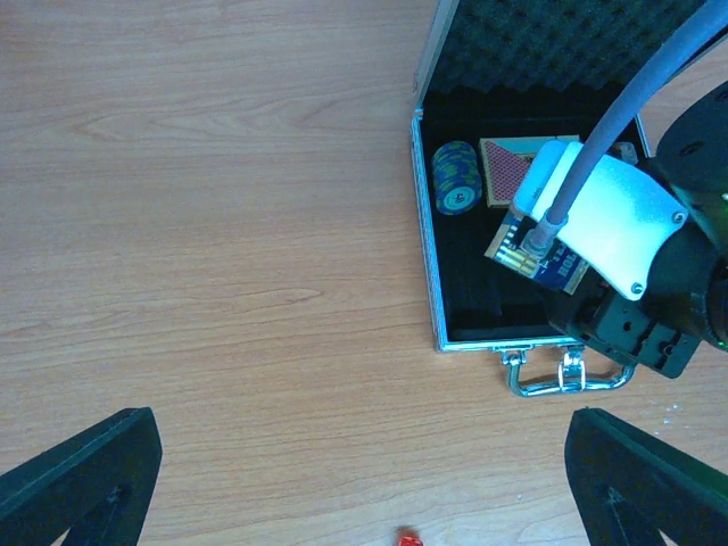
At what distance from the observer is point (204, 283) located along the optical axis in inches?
14.67

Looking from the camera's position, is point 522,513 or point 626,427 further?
point 522,513

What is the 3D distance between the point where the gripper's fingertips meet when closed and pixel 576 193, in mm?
151

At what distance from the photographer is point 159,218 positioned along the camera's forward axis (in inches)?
15.28

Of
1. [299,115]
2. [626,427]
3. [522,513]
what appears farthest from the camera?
[299,115]

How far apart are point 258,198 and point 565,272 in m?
0.26

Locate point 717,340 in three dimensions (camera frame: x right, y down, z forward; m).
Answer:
(0.159, 0.029, 0.196)

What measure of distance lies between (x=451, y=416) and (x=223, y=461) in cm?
17.7

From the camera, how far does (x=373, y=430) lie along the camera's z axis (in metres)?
0.34

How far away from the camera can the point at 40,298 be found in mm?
365

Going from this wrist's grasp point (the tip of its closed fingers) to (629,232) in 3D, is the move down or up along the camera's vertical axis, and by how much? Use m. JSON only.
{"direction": "up", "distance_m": 0.055}

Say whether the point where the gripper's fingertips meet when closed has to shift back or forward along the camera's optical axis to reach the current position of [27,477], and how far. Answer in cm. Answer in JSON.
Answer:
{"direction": "back", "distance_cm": 3.2}

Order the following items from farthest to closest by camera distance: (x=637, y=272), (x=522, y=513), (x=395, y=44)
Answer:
(x=395, y=44)
(x=522, y=513)
(x=637, y=272)

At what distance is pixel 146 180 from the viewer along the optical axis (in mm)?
399

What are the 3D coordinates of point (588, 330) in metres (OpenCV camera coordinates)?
(0.122, 0.029, 0.236)

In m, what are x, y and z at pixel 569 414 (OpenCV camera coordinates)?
(0.167, 0.111, 0.352)

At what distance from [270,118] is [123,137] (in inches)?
5.39

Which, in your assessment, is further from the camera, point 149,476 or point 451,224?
point 451,224

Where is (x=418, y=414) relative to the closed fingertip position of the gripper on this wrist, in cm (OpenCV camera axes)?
(4.5, 7.5, 25.3)

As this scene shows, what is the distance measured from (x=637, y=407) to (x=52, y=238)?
50.9 centimetres

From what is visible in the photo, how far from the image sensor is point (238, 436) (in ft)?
1.11

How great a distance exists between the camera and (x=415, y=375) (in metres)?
0.36

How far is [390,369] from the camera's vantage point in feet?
1.17

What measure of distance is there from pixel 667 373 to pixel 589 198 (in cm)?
11.1

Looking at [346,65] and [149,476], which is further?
[346,65]

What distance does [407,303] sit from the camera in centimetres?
37.4

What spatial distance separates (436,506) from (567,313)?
181 millimetres
